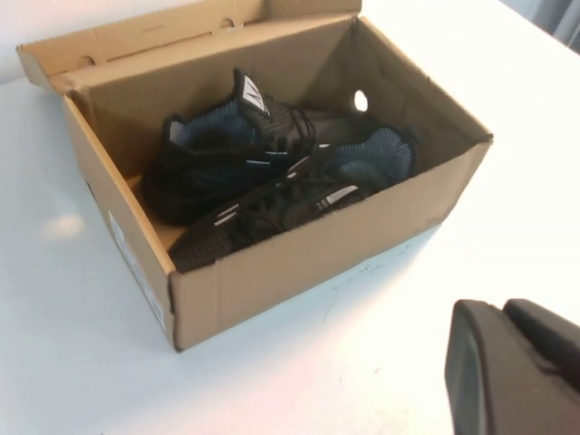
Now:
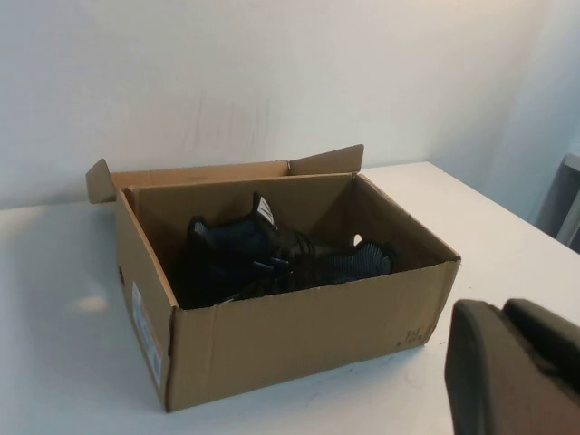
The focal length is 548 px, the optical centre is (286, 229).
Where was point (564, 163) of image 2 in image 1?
out of view
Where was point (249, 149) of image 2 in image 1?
out of view
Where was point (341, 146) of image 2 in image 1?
out of view
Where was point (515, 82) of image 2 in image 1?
out of view
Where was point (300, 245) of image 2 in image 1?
[297, 126]
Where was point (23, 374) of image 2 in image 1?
[8, 330]
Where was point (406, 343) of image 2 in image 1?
[424, 228]
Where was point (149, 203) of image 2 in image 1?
[106, 101]
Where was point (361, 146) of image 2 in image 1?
out of view
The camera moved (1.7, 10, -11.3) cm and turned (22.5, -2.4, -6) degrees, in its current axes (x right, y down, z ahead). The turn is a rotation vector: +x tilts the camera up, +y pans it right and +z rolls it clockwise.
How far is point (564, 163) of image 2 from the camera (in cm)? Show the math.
In image 1: out of view, so can't triangulate
Estimated depth ≈ 135.9 cm
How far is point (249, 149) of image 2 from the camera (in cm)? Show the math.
In image 1: out of view, so can't triangulate
Estimated depth ≈ 90.0 cm
